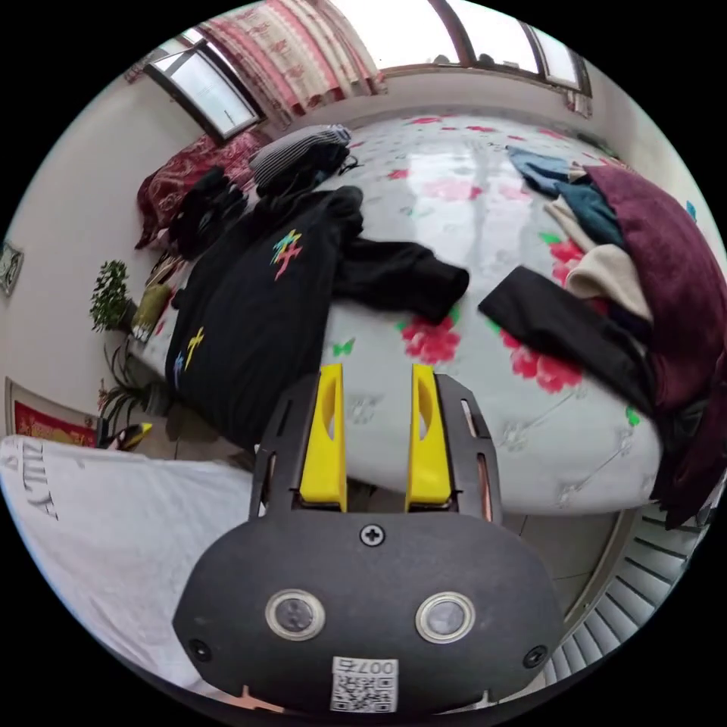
Give me the depth of pixel column 205, row 289. Roughly is fine. -> 59 cm.
From this vantage point, how far off is pixel column 411, row 341? Roughly is fine. -> 32 cm.
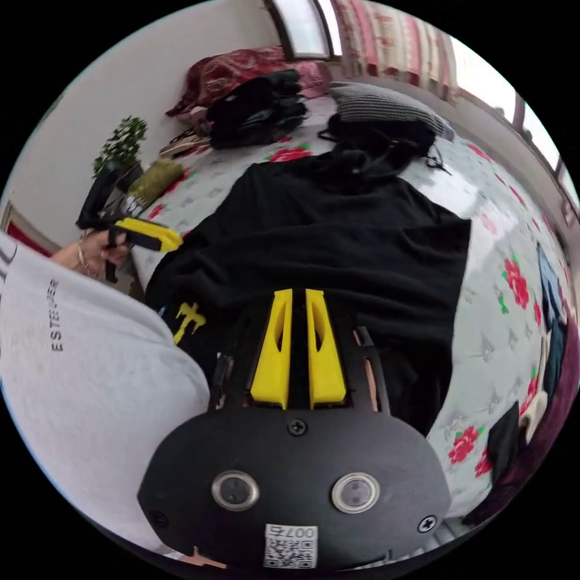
Give me the depth of pixel column 204, row 302. Roughly is fine. -> 30 cm.
From this vantage point, how far off is pixel column 358, row 263? Roughly is fine. -> 27 cm.
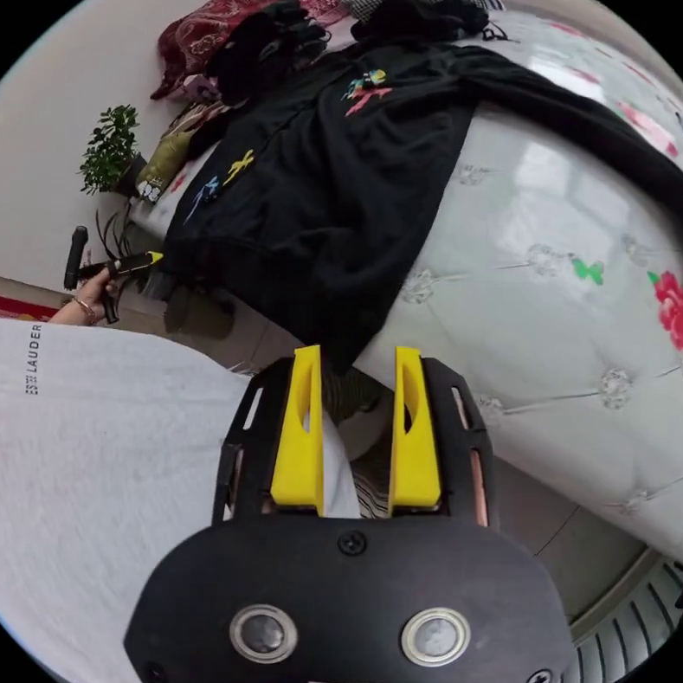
Give me the depth of pixel column 492, row 267. Roughly is fine. -> 20 cm.
From this vantage point, how far off is pixel column 258, row 430? Roughly is fine. -> 8 cm.
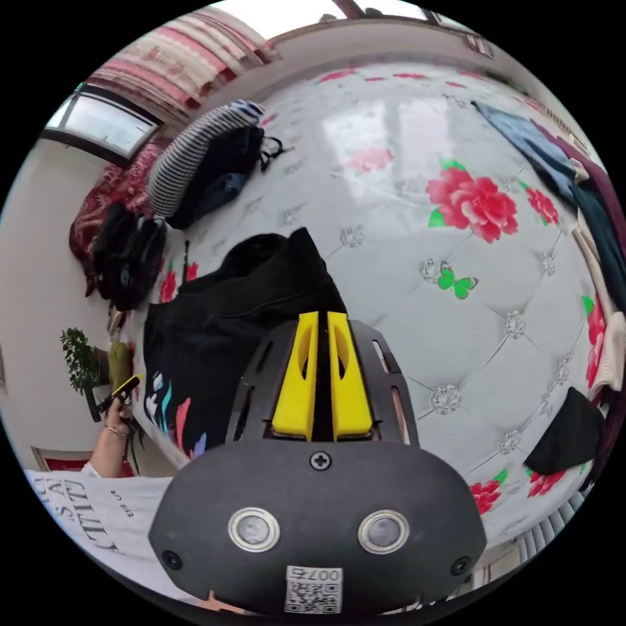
Give me the depth of pixel column 362, row 166. Roughly is fine. -> 28 cm.
From this vantage point, how far off is pixel column 327, row 253? Roughly is fine. -> 28 cm.
